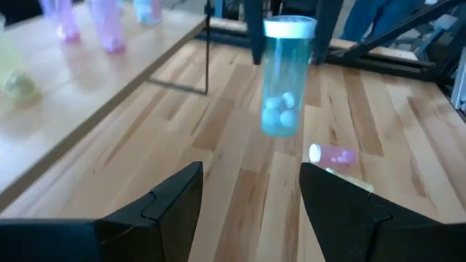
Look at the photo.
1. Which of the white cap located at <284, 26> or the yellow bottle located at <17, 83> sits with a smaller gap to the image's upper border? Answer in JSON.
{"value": "the white cap"}
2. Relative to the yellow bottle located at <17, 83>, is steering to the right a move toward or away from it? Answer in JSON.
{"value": "away from"}
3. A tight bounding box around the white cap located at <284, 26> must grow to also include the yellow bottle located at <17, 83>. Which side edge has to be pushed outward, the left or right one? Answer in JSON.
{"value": "left"}
